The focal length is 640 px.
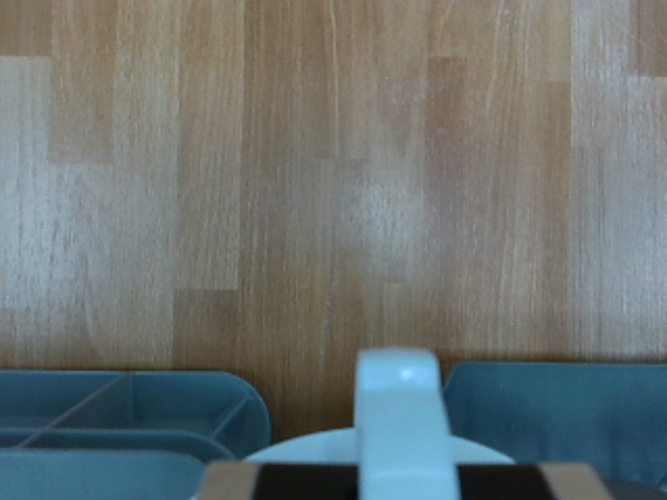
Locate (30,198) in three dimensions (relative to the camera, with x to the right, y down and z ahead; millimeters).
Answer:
(-133, -21, 271)

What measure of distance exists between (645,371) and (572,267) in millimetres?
53

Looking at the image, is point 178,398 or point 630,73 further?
point 630,73

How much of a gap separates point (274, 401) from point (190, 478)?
0.392 feet

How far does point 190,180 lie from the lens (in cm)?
27.6

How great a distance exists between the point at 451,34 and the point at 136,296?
18.0 cm

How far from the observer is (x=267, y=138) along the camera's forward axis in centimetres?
27.9

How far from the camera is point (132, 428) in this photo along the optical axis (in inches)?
9.65

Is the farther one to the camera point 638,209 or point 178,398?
point 638,209

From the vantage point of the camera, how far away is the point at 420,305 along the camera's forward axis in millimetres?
282

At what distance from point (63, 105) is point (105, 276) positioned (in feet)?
0.245

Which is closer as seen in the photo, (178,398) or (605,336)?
(178,398)

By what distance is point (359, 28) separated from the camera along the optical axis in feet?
0.927

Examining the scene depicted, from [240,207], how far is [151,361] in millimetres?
76

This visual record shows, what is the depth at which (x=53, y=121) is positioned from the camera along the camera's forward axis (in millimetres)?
273

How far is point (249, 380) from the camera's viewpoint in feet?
0.906

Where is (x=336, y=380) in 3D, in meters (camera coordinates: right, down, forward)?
(-0.003, 0.058, 0.279)

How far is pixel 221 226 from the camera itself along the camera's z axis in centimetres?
27.7

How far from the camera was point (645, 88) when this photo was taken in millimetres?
291

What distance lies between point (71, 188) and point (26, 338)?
0.216ft

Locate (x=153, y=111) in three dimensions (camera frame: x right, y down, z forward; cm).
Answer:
(-8.2, -5.9, 27.6)
